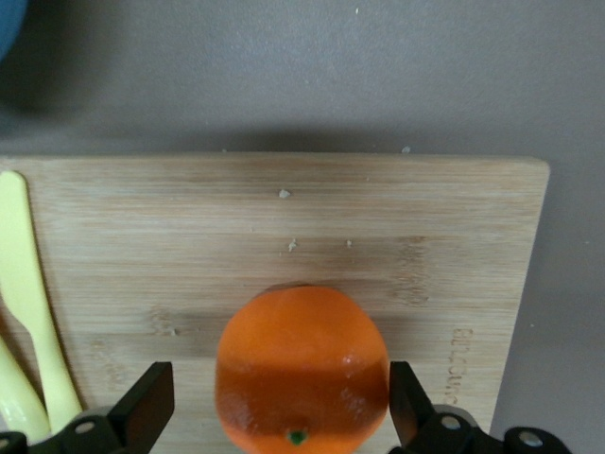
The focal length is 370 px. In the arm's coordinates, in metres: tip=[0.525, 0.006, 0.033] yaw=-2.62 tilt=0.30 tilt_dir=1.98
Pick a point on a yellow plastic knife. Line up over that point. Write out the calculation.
Yellow plastic knife: at (29, 284)
Where the gripper would land: (282, 369)
Offset right in the image: about -0.122 m
Offset up in the image: about 0.032 m
Image right, in the arm's axes = (cos(yaw), sin(yaw)) = (cos(-2.62), sin(-2.62)) = (-0.867, -0.498)
Image up, in the arm's axes = (-sin(yaw), cos(yaw)) = (0.498, -0.867)
Move = offset right * image right + offset up * image up = -0.122 * (-0.867, -0.498) + 0.032 * (0.498, -0.867) = (0.122, 0.033) m
Target = tip + move = (0.525, 0.006) + (0.122, 0.033) = (0.647, 0.039) m
Length of the move = sqrt(0.122^2 + 0.033^2) = 0.126 m
Lined up already (within 0.02 m)? 0.126 >= 0.02, so no
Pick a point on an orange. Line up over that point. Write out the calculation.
Orange: at (302, 364)
Where the gripper would land: (282, 369)
Offset right in the image: about 0.011 m
Offset up in the image: about 0.025 m
Image right, in the arm's axes = (cos(yaw), sin(yaw)) = (cos(-2.62), sin(-2.62)) = (-0.867, -0.498)
Image up, in the arm's axes = (-sin(yaw), cos(yaw)) = (0.498, -0.867)
Move = offset right * image right + offset up * image up = 0.011 * (-0.867, -0.498) + 0.025 * (0.498, -0.867) = (0.003, -0.027) m
Target = tip + move = (0.525, 0.006) + (0.003, -0.027) = (0.528, -0.021) m
Length of the move = sqrt(0.003^2 + (-0.027)^2) = 0.027 m
Lined up already (within 0.02 m)? 0.027 >= 0.02, so no
